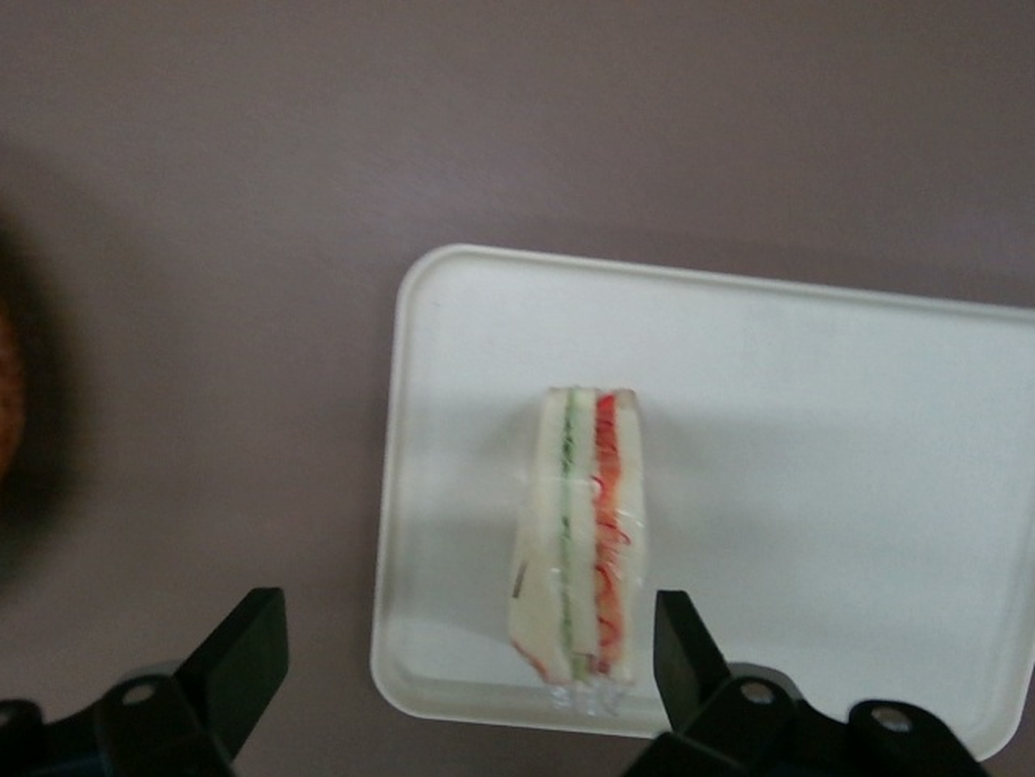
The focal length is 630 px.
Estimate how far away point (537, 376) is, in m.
0.34
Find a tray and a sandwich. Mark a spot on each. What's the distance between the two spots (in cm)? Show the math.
Tray: at (841, 421), depth ≈ 34.4 cm
Sandwich: at (581, 543), depth ≈ 28.0 cm
Difference across the image ≈ 15.8 cm
Depth difference = 34.4 - 28.0 = 6.4 cm
Straight-line distance = √(difference across the image² + depth difference²) = √(15.8² + 6.4²) = 17.0 cm
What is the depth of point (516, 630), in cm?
28.3
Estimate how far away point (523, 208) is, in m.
0.33
